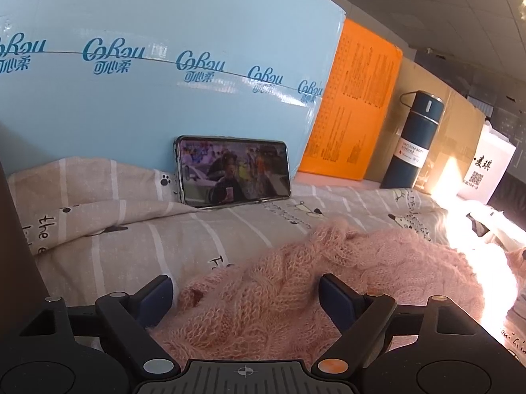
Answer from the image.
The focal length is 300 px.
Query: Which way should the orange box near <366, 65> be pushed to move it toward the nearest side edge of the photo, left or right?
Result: Right
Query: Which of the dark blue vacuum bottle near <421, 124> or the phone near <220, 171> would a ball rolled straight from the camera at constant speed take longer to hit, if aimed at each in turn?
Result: The dark blue vacuum bottle
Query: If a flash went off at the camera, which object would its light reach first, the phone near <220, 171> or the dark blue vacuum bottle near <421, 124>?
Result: The phone
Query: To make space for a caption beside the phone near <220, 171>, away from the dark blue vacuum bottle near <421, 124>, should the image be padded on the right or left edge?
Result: Left
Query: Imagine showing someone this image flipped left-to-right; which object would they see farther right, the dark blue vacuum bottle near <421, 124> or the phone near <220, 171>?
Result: The phone
